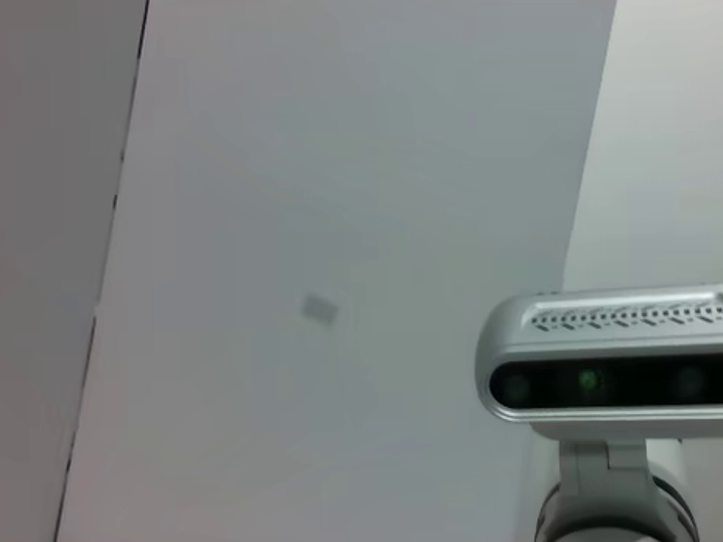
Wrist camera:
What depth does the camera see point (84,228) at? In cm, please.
80.7
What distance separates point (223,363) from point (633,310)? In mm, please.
595
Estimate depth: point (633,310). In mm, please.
285
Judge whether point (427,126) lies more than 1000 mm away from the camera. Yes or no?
No
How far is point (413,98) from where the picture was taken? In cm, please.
82.2
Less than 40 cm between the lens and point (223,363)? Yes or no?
No
